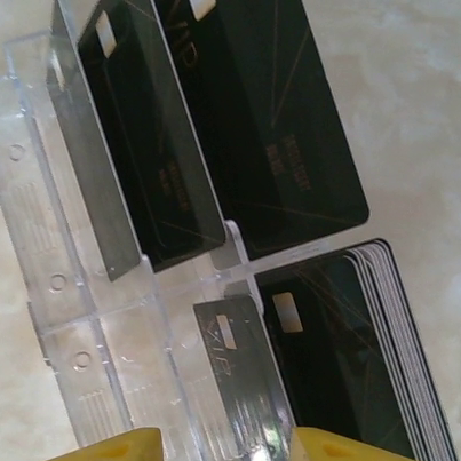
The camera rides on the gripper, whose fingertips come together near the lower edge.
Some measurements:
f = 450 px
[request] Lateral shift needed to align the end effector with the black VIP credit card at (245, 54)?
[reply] 0.005 m right
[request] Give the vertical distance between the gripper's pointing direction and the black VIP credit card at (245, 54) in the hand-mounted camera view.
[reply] 0.075 m up
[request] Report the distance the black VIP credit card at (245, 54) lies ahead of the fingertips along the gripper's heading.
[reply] 0.064 m
